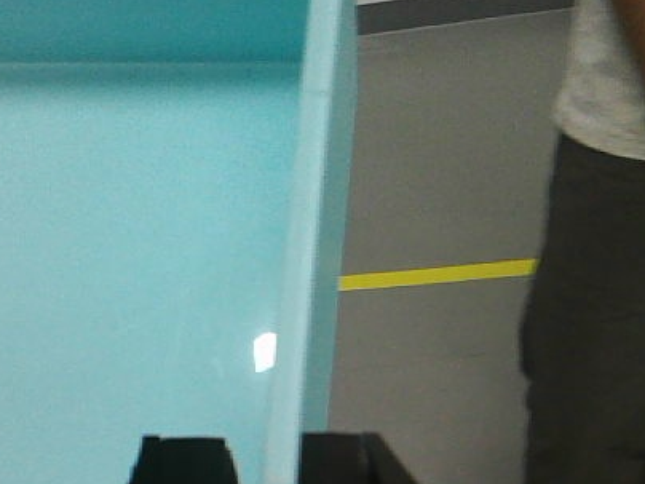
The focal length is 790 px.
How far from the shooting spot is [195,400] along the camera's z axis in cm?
21.8

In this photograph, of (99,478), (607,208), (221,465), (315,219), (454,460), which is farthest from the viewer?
(454,460)

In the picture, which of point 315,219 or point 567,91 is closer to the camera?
point 315,219

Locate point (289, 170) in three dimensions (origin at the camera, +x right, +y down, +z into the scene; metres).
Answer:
(-0.010, -0.021, 0.232)

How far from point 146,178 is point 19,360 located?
0.063 metres

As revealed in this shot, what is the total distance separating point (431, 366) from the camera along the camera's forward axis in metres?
1.619

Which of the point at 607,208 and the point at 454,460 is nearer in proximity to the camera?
the point at 607,208

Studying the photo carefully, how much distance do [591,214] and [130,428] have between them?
1.999ft

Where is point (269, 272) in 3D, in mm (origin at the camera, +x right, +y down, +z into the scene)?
(-16, 9, 228)

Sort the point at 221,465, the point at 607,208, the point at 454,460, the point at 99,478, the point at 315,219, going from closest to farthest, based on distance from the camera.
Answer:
the point at 221,465 < the point at 315,219 < the point at 99,478 < the point at 607,208 < the point at 454,460

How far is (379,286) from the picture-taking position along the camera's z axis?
1833 mm

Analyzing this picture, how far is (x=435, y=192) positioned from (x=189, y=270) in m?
1.904

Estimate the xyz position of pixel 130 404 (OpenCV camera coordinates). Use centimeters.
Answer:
(-5.4, 4.6, 21.8)

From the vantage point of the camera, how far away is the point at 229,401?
0.714 ft

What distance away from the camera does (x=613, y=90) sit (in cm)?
70.5

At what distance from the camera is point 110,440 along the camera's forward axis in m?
0.215

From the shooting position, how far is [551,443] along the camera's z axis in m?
0.921

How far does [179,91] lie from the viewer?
0.244m

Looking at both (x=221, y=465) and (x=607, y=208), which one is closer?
(x=221, y=465)

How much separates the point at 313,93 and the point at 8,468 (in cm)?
13.9

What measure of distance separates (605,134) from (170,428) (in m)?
0.594

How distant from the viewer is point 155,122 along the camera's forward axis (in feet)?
0.777

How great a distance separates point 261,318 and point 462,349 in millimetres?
1471
